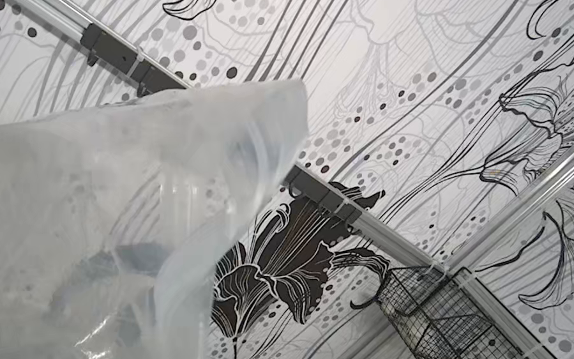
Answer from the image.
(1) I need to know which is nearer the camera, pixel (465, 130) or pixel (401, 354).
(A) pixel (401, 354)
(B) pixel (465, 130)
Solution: B
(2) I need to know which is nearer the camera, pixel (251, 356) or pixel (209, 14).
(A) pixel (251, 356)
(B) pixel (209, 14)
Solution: B
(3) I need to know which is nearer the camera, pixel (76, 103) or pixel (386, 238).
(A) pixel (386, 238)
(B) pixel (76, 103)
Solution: B
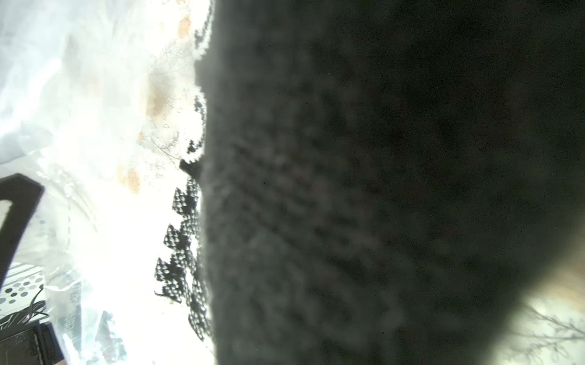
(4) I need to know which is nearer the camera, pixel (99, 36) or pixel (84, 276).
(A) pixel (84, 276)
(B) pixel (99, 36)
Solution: B
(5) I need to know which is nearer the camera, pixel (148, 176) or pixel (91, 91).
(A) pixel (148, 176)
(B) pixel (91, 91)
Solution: A
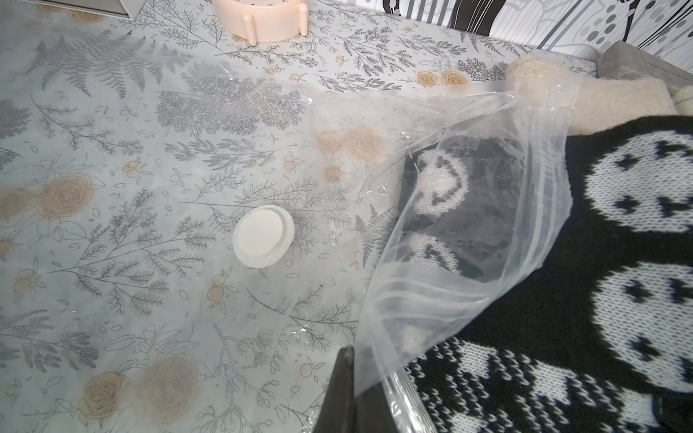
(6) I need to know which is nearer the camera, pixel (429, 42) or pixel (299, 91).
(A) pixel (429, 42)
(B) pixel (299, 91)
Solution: B
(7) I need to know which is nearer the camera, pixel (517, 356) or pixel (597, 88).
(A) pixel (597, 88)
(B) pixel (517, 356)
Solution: B
